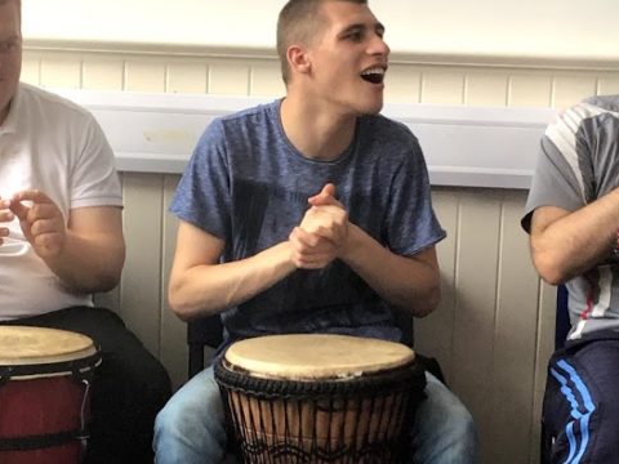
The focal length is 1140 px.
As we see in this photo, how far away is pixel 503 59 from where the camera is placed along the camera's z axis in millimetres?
2719

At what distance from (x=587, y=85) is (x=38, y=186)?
1.32m

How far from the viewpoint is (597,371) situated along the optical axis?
215 cm

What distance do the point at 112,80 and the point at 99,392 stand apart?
908 mm

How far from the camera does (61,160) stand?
8.36 ft

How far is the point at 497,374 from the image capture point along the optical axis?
9.45 feet

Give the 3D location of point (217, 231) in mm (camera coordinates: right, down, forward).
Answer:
(-189, -1, 2326)

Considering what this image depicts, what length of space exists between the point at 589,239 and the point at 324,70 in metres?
0.63

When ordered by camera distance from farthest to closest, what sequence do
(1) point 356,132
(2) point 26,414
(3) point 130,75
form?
(3) point 130,75
(1) point 356,132
(2) point 26,414

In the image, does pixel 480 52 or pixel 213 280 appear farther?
pixel 480 52

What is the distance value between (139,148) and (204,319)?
616 mm

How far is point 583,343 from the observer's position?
2280 millimetres

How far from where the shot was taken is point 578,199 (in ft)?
7.63

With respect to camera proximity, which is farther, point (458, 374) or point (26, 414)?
point (458, 374)

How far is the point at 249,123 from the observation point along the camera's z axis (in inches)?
94.0

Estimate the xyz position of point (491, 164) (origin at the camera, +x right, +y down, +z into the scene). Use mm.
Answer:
(445, -165, 2758)

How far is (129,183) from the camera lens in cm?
292

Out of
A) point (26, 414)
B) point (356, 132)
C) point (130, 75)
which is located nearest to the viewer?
point (26, 414)

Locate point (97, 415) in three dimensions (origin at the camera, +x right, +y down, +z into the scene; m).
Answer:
(-0.44, 0.38, 2.34)

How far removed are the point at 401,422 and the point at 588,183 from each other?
2.23 feet

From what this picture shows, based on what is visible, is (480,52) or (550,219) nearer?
(550,219)

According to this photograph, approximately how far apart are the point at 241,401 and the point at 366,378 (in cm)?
23

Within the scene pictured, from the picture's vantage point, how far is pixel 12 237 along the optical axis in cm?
252
